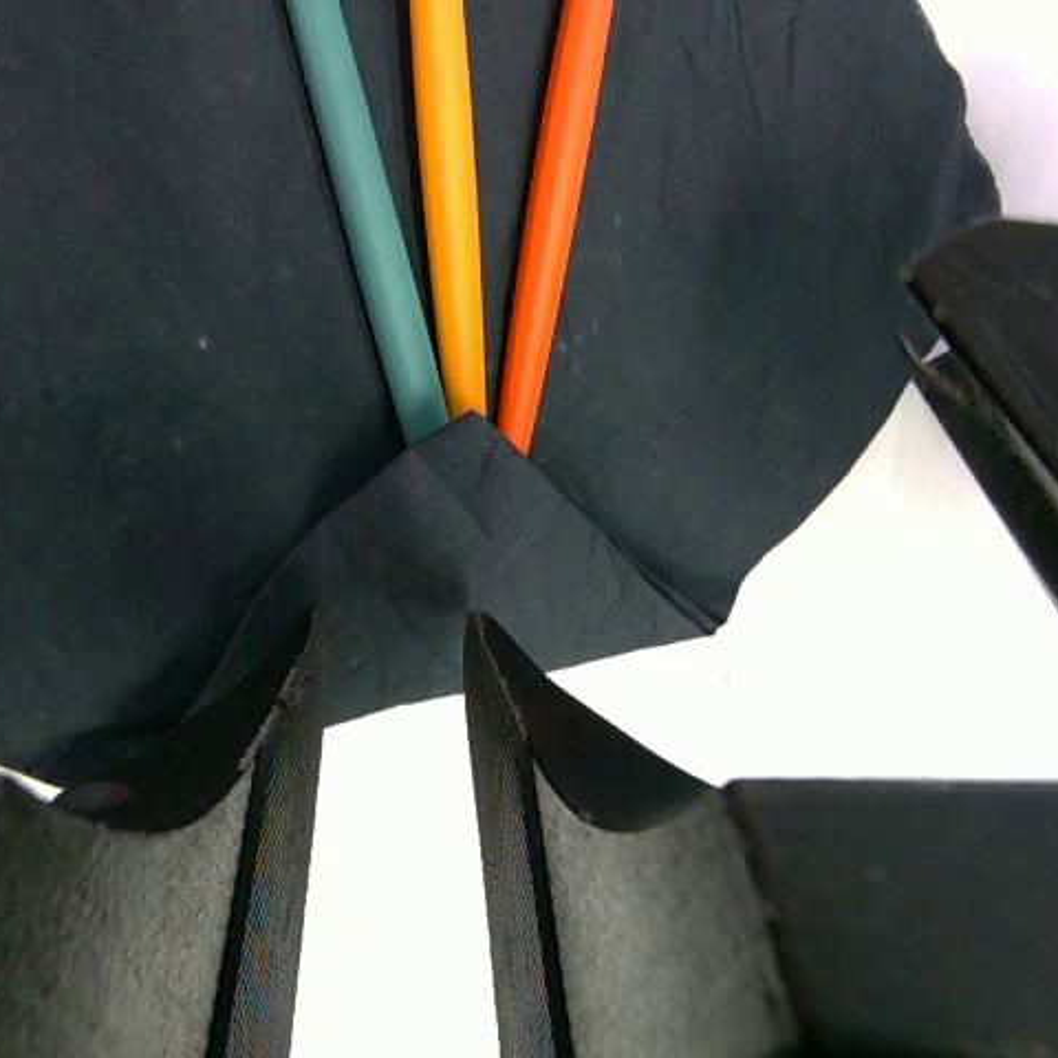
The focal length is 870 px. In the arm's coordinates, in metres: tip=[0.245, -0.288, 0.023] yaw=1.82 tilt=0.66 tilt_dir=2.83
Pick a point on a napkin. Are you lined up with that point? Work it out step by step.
Napkin: at (466, 532)
Going straight down, the gripper lands at: (375, 620)
Gap right in the image: about 0.016 m
Gap up in the image: about 0.015 m
Image right, in the arm's axes = (cos(yaw), sin(yaw)) = (cos(1.82), sin(1.82)) = (-0.247, 0.969)
Image up, in the arm's axes = (-sin(yaw), cos(yaw)) = (-0.969, -0.247)
Move = gap right * image right + gap up * image up = 0.016 * (-0.247, 0.969) + 0.015 * (-0.969, -0.247) = (-0.018, 0.012) m
New position = tip + move = (0.245, -0.288) + (-0.018, 0.012) = (0.227, -0.276) m
Distance to move = sqrt((-0.018)^2 + 0.012^2) = 0.022 m
Lined up (within 0.02 m)? 0.022 >= 0.02, so no
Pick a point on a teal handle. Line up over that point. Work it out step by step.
Teal handle: at (369, 221)
Going straight down, the gripper lands at: (375, 620)
Gap right in the image: about -0.002 m
Gap up in the image: about 0.068 m
Image right, in the arm's axes = (cos(yaw), sin(yaw)) = (cos(1.82), sin(1.82)) = (-0.247, 0.969)
Image up, in the arm's axes = (-sin(yaw), cos(yaw)) = (-0.969, -0.247)
Move = gap right * image right + gap up * image up = -0.002 * (-0.247, 0.969) + 0.068 * (-0.969, -0.247) = (-0.065, -0.019) m
New position = tip + move = (0.245, -0.288) + (-0.065, -0.019) = (0.180, -0.307) m
Distance to move = sqrt((-0.065)^2 + (-0.019)^2) = 0.068 m
Lined up before the move (within 0.02 m)? 0.068 >= 0.02, so no
